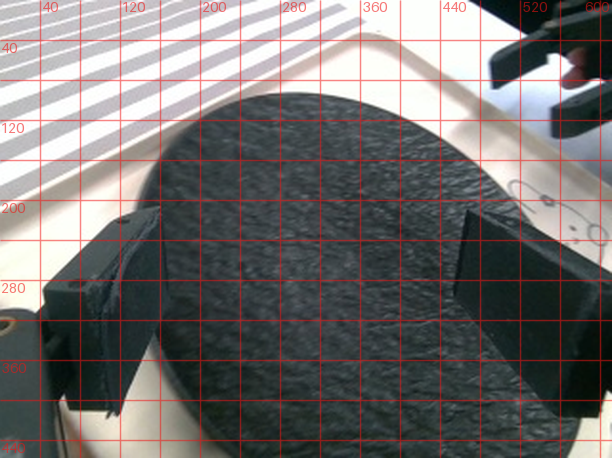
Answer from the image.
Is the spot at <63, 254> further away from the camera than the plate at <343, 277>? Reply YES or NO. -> NO
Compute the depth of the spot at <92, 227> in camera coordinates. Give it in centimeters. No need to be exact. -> 17 cm from the camera.
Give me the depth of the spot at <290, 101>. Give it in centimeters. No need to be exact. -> I'd estimate 23 cm.
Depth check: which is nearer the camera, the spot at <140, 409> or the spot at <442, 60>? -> The spot at <140, 409>.
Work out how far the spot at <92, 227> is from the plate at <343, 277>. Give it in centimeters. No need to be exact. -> Just about 11 cm.
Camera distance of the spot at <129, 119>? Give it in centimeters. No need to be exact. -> The spot at <129, 119> sits about 22 cm away.
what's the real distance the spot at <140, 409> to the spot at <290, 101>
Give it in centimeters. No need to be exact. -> Approximately 17 cm.
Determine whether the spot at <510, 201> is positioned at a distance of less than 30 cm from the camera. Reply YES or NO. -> YES
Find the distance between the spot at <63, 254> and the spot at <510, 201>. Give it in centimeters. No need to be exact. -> approx 23 cm
